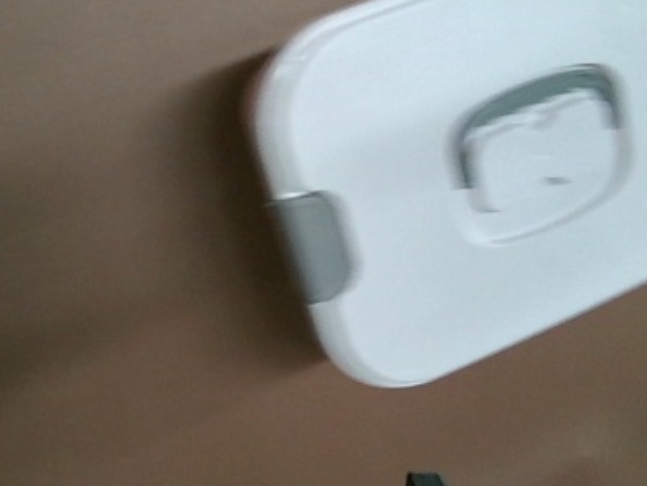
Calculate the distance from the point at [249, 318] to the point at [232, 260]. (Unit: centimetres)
5.2 cm
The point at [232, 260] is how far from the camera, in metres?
0.558 m
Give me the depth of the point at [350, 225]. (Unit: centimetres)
41.5 cm
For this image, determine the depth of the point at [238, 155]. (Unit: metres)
0.538 m
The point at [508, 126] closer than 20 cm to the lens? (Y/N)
N
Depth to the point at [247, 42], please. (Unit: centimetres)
52.0 cm
